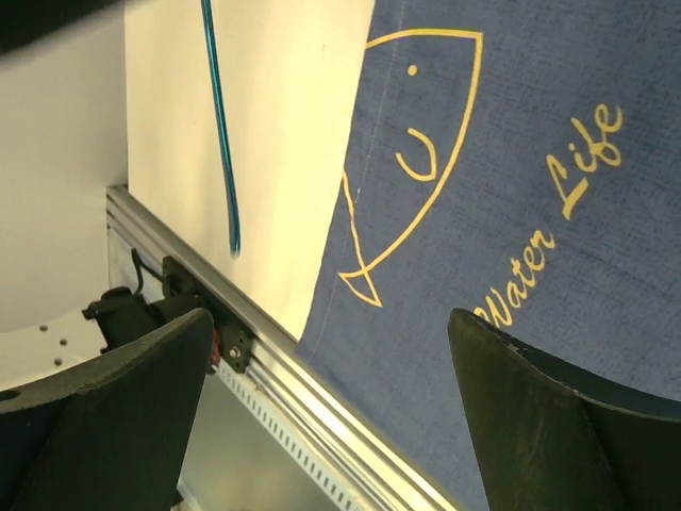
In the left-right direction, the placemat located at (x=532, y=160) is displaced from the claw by 11.5cm right.
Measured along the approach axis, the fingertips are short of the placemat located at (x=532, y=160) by 11.7cm.
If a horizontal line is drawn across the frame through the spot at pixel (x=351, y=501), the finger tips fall above it.
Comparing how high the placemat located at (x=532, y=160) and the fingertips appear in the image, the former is higher.
